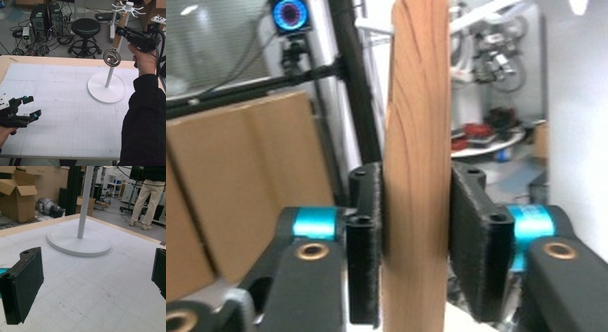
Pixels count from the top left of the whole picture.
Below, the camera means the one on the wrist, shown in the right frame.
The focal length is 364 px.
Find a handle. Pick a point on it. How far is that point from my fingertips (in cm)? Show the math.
Where the fingertips would meet: at (404, 200), depth ≈ 11.2 cm
Handle: at (415, 187), depth ≈ 9.6 cm
Forward = object depth − fingertip depth = 9.6 − 11.2 = -1.6 cm
Right of the fingertips ≈ 0.2 cm
Down from the fingertips ≈ -0.4 cm
Total distance = √(forward² + right² + down²) = √((-1.6)² + 0.2² + (-0.4)²) = 1.7 cm
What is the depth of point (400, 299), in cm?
11.1
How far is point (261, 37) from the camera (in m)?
2.705
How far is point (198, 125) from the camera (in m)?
1.777
